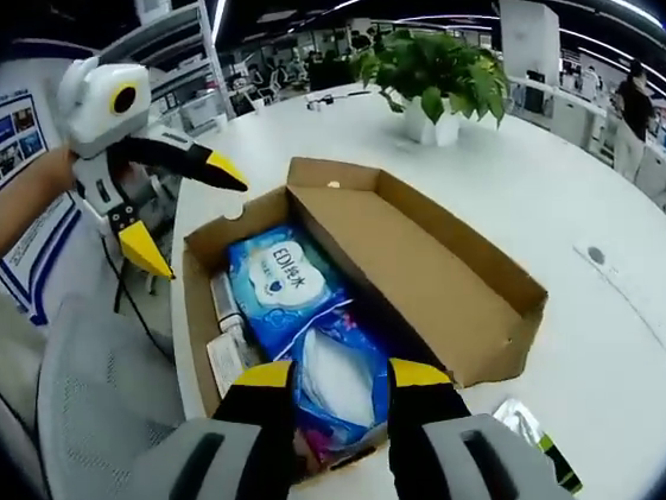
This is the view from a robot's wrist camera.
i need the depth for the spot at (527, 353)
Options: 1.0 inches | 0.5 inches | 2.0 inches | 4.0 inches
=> 4.0 inches
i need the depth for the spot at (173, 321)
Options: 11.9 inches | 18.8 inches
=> 11.9 inches
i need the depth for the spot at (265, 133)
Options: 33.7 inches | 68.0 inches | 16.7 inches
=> 33.7 inches
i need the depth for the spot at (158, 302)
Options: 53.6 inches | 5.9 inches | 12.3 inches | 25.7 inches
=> 53.6 inches
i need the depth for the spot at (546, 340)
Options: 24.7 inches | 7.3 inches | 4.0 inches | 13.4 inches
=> 7.3 inches
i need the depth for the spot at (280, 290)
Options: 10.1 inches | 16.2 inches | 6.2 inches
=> 10.1 inches
